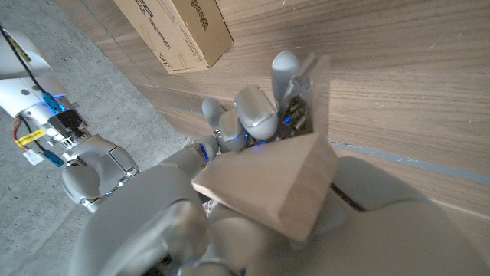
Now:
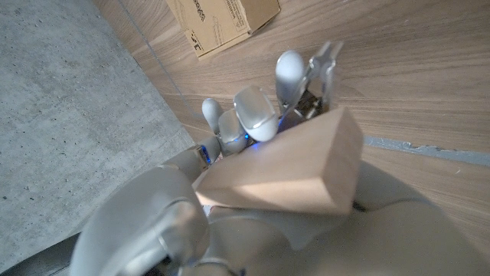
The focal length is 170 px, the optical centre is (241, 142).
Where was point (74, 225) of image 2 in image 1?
[64, 215]
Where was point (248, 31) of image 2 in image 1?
[207, 66]
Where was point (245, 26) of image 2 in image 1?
[204, 62]
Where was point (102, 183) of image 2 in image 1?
hidden
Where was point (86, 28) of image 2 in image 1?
[38, 18]
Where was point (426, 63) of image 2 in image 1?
[329, 93]
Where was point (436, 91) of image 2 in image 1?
[337, 110]
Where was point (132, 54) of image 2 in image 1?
[96, 44]
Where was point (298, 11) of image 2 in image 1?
[246, 45]
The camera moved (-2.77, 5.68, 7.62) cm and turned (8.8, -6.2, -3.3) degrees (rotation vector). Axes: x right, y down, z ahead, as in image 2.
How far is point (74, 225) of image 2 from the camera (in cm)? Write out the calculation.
In image 1: (64, 215)
Lens distortion: small, but non-square pixels can throw off triangulation
Estimated depth ~ 68.1 cm
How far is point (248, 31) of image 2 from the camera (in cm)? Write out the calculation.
In image 1: (207, 66)
Lens distortion: small, but non-square pixels can throw off triangulation
Estimated depth ~ 21.3 cm
